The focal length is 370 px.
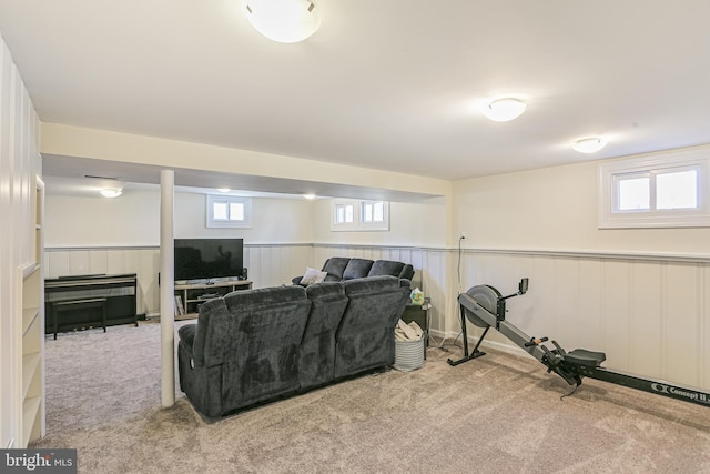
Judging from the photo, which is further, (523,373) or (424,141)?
(523,373)

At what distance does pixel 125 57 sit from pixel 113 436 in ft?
8.37

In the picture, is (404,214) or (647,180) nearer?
(647,180)

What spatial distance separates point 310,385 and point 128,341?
327cm

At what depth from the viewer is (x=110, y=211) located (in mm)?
6387

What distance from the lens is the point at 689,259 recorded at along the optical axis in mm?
3223

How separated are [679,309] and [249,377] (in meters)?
3.80

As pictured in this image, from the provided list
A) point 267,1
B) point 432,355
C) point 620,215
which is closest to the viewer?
point 267,1

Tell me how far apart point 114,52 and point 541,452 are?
3.28m

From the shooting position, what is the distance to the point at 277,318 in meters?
2.96

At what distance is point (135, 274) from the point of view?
6184 millimetres

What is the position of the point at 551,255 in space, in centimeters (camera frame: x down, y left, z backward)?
(21, -222, -414)

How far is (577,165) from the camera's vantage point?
154 inches

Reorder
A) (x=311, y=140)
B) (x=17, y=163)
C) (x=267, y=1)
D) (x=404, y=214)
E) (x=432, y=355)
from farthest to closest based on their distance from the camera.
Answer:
(x=404, y=214) > (x=432, y=355) > (x=311, y=140) > (x=17, y=163) > (x=267, y=1)

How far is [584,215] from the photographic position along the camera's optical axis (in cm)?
388

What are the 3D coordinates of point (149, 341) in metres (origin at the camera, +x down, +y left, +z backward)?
(1.44, 2.85, -5.09)

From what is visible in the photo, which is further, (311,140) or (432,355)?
(432,355)

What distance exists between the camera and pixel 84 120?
2.47 meters

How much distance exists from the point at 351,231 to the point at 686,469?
5.60 m

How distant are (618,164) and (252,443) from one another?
4081 mm

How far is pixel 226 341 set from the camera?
2.79 meters

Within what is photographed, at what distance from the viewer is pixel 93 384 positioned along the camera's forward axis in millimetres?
3609

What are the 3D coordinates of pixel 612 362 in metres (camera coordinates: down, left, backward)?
(1.26, -2.60, -3.71)
